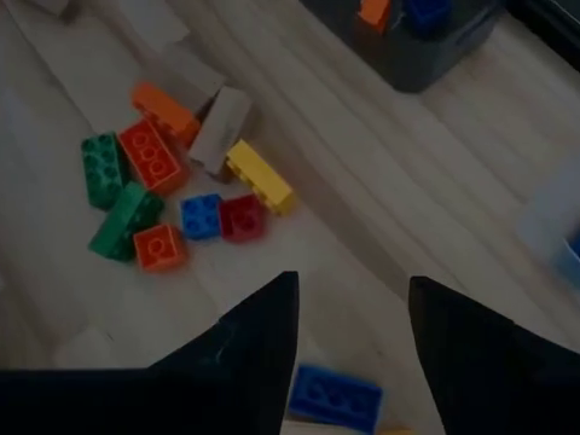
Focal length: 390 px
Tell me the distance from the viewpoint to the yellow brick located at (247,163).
0.325 meters
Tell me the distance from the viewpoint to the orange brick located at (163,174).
0.341 meters
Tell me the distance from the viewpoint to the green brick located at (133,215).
0.321 meters
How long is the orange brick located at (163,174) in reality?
0.070 meters
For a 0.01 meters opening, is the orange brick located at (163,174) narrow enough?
no
